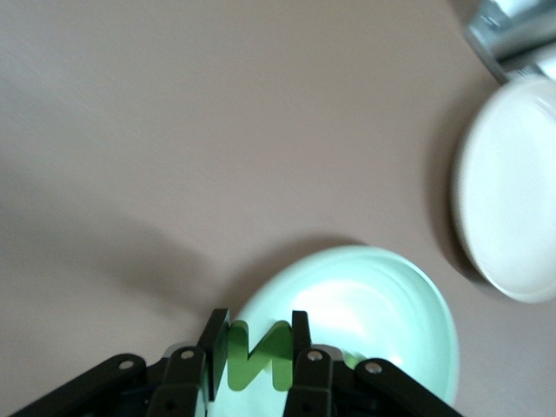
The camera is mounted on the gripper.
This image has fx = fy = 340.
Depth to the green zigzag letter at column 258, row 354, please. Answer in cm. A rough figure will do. That's 15 cm.
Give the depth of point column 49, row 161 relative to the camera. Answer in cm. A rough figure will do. That's 19 cm.
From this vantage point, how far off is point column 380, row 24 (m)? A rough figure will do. 0.26 m.
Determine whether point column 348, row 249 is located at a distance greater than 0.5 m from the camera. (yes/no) no
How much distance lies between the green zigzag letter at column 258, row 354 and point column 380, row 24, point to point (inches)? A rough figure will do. Close to 10 in.
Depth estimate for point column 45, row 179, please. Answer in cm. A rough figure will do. Roughly 19 cm.
